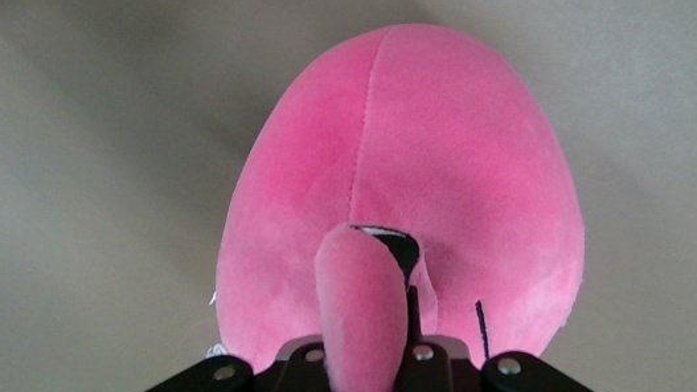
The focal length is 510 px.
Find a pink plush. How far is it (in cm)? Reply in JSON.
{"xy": [409, 131], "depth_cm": 18.0}
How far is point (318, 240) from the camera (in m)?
0.16
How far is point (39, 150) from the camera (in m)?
0.46
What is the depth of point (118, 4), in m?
0.41
